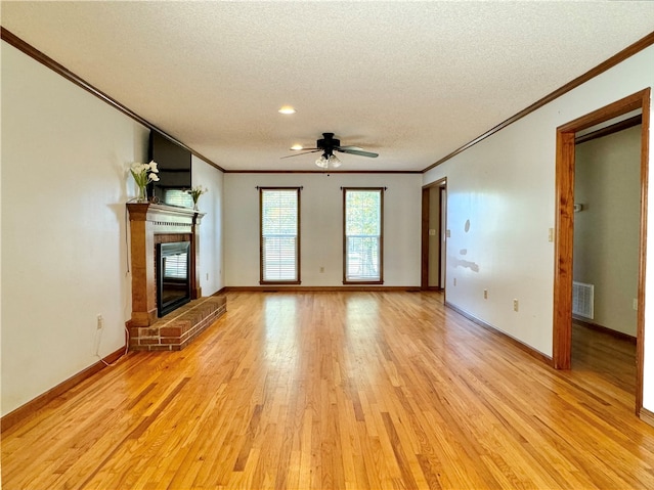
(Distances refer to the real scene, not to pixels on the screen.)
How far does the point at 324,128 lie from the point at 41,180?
2.83m

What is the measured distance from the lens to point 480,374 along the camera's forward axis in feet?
10.6

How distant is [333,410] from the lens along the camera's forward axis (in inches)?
101

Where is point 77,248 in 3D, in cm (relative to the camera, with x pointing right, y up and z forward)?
(-199, -2, 302)

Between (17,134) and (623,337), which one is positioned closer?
(17,134)

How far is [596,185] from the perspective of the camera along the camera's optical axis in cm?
477

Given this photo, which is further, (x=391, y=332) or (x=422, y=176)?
(x=422, y=176)

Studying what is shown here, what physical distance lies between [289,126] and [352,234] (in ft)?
12.6

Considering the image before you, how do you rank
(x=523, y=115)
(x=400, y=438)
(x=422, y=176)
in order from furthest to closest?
1. (x=422, y=176)
2. (x=523, y=115)
3. (x=400, y=438)

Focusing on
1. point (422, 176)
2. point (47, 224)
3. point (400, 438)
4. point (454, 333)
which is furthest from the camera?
point (422, 176)

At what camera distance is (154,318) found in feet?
13.6

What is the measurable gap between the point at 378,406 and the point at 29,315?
2.41 meters

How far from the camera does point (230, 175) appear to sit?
306 inches

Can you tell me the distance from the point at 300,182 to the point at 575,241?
489 cm

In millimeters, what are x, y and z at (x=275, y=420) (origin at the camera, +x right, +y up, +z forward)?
(-327, -1127, 2422)

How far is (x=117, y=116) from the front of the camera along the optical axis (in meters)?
3.67

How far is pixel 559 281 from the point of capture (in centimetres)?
336

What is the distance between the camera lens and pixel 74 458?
79.4 inches

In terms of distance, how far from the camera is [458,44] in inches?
96.8

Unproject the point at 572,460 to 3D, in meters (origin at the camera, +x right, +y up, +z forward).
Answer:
(1.29, -1.14, 1.99)

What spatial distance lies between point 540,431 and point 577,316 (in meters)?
3.46

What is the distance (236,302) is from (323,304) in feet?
5.10

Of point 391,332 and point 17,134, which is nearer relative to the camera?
point 17,134
